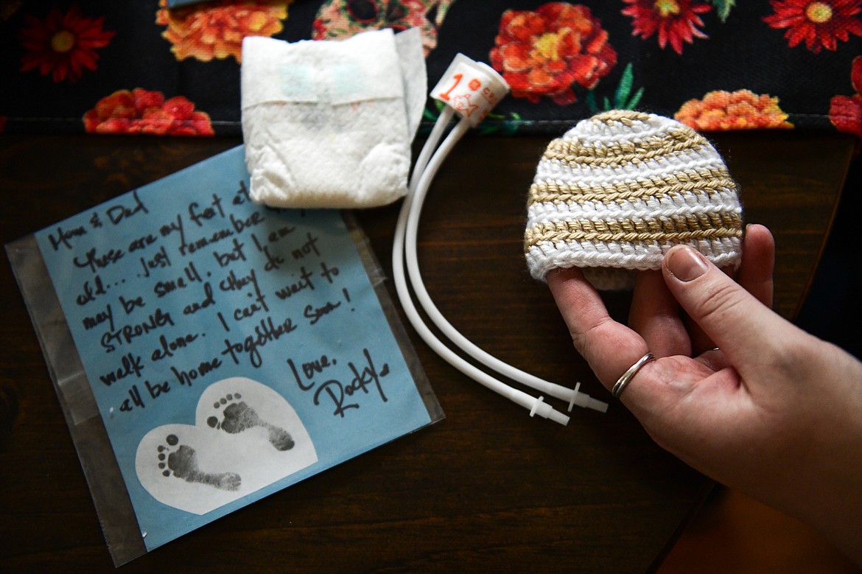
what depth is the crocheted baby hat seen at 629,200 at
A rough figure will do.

approx. 11 in

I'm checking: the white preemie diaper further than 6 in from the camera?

yes

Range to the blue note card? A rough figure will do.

approx. 13 in

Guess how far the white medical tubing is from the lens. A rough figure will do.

approx. 13 in

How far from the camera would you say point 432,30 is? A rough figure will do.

approx. 13 in

